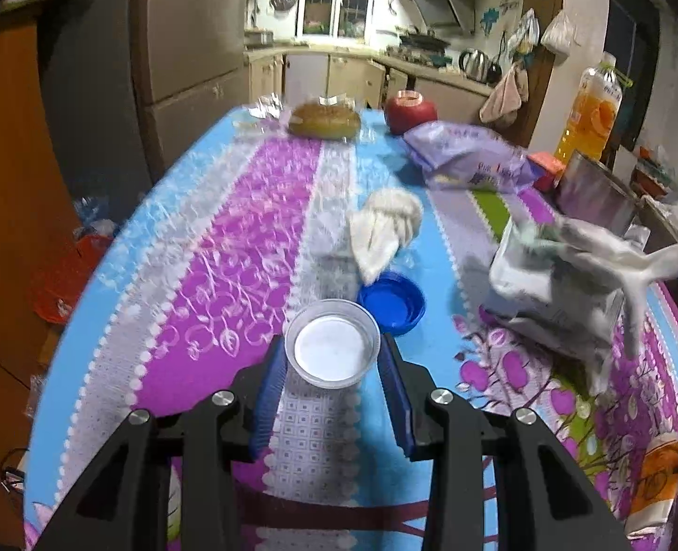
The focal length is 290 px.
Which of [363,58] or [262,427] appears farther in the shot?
[363,58]

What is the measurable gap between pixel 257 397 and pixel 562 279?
172 mm

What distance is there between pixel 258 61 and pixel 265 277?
1.597 m

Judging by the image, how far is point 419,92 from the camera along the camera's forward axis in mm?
1222

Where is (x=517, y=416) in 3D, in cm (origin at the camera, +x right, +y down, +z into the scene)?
(4.9, 3.9, 6.1)

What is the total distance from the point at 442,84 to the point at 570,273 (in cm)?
147.9

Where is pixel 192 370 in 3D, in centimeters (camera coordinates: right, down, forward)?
(-7.7, 5.0, 13.2)

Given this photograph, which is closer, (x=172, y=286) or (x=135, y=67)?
(x=172, y=286)

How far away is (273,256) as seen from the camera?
0.637 feet

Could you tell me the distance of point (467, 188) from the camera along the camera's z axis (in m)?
0.294

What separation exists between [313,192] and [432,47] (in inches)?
82.82

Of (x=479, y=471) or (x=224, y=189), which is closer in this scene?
(x=479, y=471)

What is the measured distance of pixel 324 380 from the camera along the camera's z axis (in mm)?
119

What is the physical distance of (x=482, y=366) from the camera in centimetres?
15.1

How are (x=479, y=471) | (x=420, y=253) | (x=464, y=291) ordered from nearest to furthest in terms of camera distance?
(x=479, y=471)
(x=464, y=291)
(x=420, y=253)

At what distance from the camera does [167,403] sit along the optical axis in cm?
11.6

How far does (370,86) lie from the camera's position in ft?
6.089

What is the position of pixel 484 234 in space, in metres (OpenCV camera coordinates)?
(0.136, -0.038, 0.244)

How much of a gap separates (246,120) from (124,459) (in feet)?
1.538

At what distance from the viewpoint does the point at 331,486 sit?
103mm

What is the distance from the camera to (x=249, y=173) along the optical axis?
0.272m

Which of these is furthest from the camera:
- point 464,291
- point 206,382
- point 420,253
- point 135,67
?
point 135,67

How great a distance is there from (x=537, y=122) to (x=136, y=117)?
1584 mm
